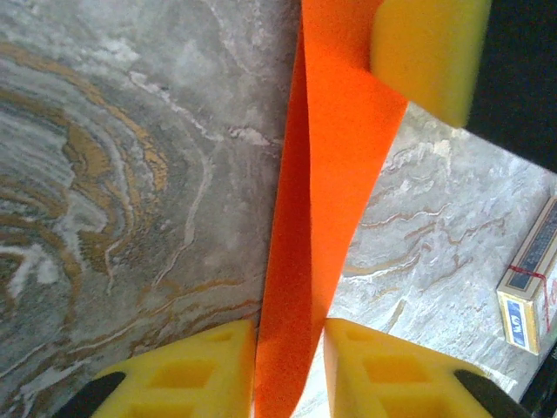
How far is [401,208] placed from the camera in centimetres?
12.8

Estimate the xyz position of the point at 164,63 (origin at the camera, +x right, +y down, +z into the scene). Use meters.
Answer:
(-0.024, -0.029, 0.068)

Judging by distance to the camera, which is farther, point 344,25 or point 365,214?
point 365,214

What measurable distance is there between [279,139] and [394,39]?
0.035 m

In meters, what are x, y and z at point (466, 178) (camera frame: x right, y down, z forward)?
(0.084, -0.014, 0.155)

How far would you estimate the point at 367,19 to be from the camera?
89mm

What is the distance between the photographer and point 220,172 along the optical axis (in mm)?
80

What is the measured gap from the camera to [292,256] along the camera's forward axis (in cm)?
9.2

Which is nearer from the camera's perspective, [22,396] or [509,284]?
[22,396]

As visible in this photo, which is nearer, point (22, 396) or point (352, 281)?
point (22, 396)

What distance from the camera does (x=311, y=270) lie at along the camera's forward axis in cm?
9.5

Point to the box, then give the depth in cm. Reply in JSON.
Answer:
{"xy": [526, 300], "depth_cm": 19.2}

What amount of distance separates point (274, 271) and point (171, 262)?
27mm

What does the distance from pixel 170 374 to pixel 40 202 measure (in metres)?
0.041

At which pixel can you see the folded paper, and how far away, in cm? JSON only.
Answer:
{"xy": [325, 174], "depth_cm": 9.4}

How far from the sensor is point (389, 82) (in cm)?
8.1

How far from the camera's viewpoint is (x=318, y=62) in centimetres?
8.6

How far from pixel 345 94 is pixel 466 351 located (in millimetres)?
177

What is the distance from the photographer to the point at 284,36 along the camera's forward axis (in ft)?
0.275
